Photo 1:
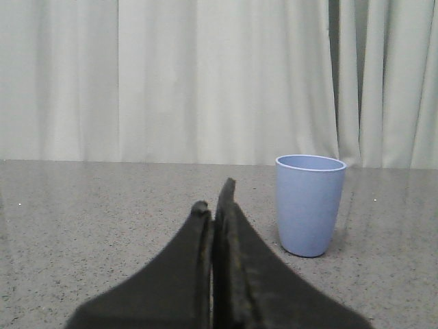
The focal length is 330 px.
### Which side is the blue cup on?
right

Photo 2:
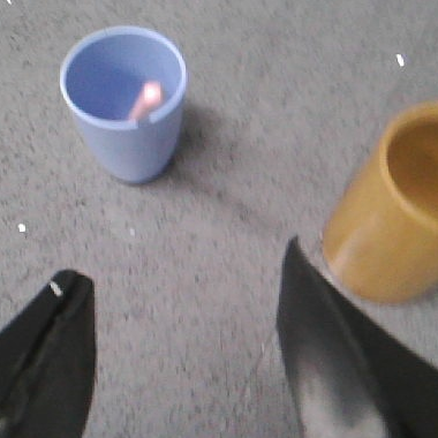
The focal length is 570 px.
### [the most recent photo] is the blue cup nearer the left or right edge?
left

